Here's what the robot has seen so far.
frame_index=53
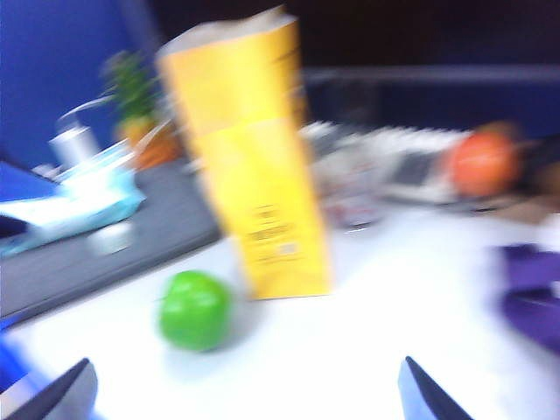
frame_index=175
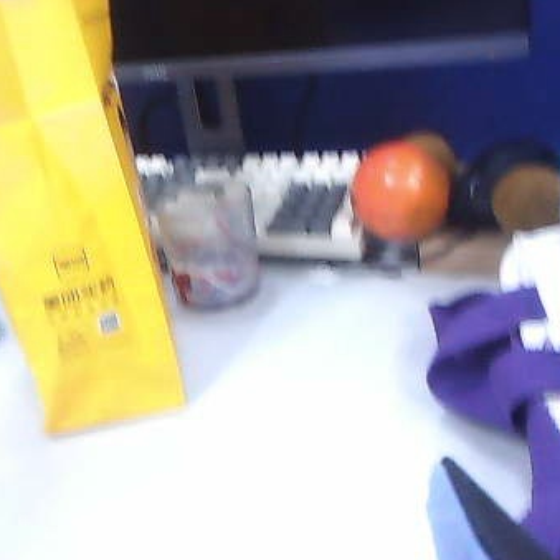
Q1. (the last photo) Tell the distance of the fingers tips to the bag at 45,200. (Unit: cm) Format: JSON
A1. {"value_cm": 35.6}

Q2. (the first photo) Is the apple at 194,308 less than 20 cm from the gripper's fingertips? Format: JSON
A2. {"value": false}

